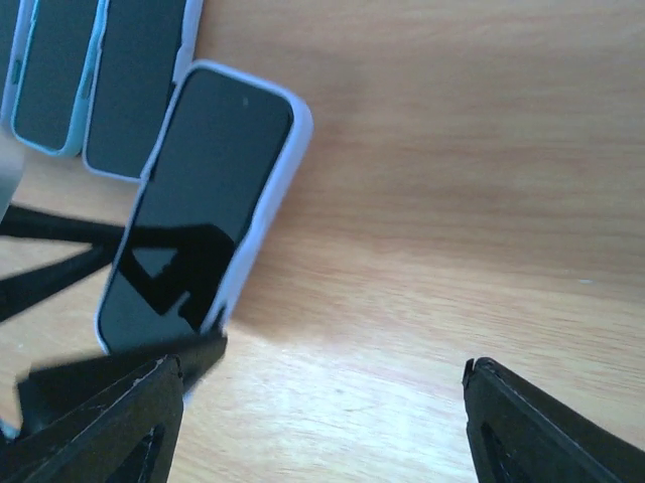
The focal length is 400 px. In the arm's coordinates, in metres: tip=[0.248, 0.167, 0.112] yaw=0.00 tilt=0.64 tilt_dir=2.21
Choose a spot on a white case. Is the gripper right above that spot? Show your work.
White case: at (290, 132)
Going straight down, the gripper lands at: (411, 318)
Error right in the picture ≈ -0.033 m
Error up in the picture ≈ 0.077 m
Picture right, in the arm's axes = (cos(yaw), sin(yaw)) = (cos(0.00), sin(0.00)) = (1.000, 0.000)
Picture up, in the arm's axes = (-sin(yaw), cos(yaw)) = (0.000, 1.000)
Move = error right × picture right + error up × picture up = -0.033 × (1.000, 0.000) + 0.077 × (0.000, 1.000) = (-0.033, 0.077) m
Target = tip + move = (0.248, 0.167) + (-0.033, 0.077) = (0.215, 0.244) m
Distance to move = √((-0.033)² + 0.077²) = 0.084 m
Lined up (within 0.02 m)? 0.084 ≥ 0.02, so no
